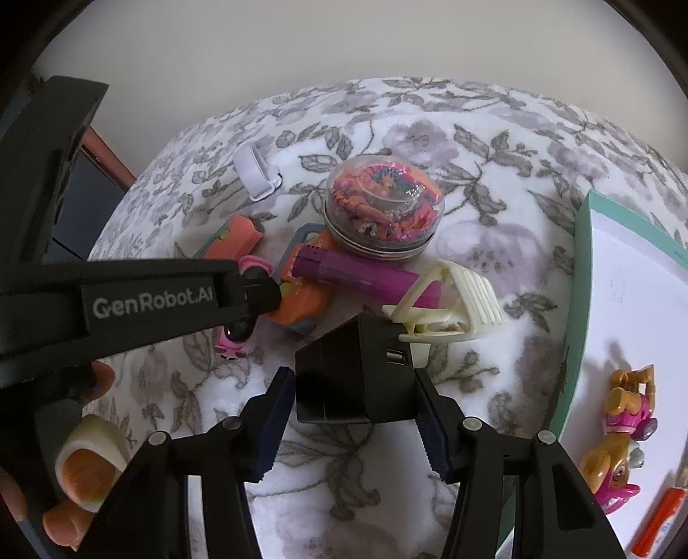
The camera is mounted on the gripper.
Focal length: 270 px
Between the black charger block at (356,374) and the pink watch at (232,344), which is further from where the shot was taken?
the pink watch
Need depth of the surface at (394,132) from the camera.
0.209m
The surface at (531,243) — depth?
0.136m
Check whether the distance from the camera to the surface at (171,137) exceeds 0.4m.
yep
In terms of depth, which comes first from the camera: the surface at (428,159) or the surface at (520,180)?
the surface at (520,180)
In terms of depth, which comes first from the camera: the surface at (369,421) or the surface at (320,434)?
the surface at (369,421)
